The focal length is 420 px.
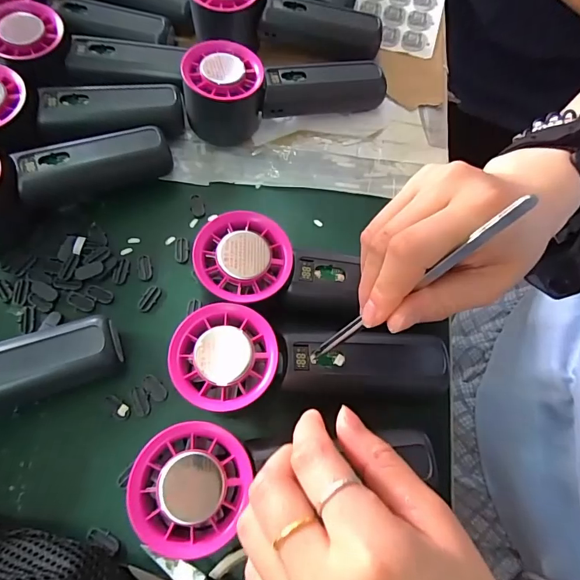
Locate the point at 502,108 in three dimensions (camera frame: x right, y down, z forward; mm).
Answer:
(281, -240, 551)

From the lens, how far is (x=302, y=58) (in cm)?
36.5

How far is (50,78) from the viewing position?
11.94 inches

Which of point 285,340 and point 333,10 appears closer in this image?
point 285,340

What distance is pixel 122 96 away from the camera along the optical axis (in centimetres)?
30.4

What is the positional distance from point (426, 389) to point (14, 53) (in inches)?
14.32

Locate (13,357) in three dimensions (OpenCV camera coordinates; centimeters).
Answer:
(-15.7, 3.8, 23.8)

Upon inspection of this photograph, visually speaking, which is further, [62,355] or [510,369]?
[510,369]

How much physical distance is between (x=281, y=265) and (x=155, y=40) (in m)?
0.23

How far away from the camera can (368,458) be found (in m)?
0.18

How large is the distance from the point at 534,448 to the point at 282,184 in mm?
253

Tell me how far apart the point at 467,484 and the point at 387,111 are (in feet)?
0.97

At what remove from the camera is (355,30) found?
339mm

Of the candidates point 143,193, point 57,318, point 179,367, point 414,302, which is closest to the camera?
point 414,302

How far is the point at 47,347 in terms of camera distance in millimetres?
240

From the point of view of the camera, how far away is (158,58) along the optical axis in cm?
32.3

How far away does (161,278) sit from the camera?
0.961 ft

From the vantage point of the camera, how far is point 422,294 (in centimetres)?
19.1

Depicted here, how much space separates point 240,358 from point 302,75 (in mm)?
225

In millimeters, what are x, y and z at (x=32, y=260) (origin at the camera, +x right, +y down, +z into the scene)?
(-182, -21, 293)

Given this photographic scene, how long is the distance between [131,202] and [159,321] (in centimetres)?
9.7

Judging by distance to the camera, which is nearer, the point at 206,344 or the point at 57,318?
the point at 206,344

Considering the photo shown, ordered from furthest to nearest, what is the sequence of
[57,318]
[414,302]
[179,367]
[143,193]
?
[143,193]
[57,318]
[179,367]
[414,302]
